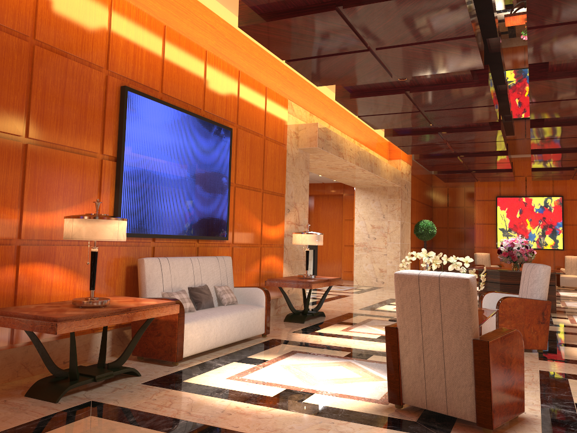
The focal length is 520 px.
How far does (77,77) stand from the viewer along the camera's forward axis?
14.8 ft

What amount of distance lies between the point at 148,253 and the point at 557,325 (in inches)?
244

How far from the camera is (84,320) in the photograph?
3.51 meters

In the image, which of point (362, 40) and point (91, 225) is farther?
point (362, 40)

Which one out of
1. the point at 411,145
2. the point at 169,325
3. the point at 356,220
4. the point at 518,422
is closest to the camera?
the point at 518,422

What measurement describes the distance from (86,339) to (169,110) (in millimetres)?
2476

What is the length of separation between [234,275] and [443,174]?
10326 mm

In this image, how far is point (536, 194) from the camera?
17213 mm

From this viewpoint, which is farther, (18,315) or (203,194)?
(203,194)

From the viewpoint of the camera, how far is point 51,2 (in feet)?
14.0

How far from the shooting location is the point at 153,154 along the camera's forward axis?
5.38 meters

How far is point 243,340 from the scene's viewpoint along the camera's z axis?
6019 millimetres

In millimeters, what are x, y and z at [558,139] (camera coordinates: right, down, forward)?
(5297, -1501, 10257)

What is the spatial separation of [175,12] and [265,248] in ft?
11.6

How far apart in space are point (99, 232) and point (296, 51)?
3233 mm

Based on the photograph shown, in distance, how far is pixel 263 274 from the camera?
7735mm

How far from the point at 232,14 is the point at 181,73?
5.24 feet

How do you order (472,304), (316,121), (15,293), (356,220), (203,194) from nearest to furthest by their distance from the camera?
(472,304) < (15,293) < (203,194) < (316,121) < (356,220)

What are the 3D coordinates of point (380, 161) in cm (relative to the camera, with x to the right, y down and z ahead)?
(219, -130, 1245)

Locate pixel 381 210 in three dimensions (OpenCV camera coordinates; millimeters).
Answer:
(2582, -159, 14553)

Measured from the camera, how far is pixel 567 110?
806 cm

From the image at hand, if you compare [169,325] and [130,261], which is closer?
[169,325]

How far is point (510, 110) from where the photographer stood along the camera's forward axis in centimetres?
1154
